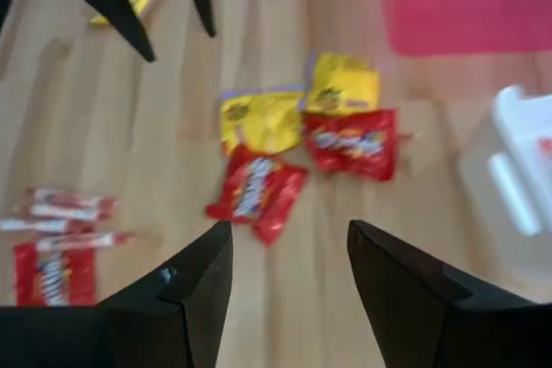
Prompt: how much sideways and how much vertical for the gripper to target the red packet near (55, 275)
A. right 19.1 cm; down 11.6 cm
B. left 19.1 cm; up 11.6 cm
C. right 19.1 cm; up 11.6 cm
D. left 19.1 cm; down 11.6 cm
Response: D

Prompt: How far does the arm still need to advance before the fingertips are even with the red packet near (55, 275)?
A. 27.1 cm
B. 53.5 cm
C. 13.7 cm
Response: C

